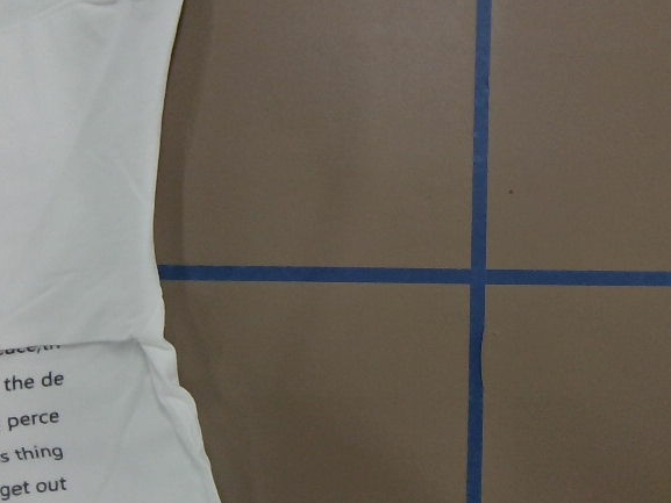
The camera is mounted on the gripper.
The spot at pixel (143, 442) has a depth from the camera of 33.5 cm.
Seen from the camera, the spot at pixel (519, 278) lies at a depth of 35.1 cm.
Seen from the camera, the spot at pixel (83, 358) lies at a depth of 33.4 cm.
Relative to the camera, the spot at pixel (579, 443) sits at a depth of 35.0 cm.
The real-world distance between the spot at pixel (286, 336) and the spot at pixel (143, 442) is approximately 10.8 cm.
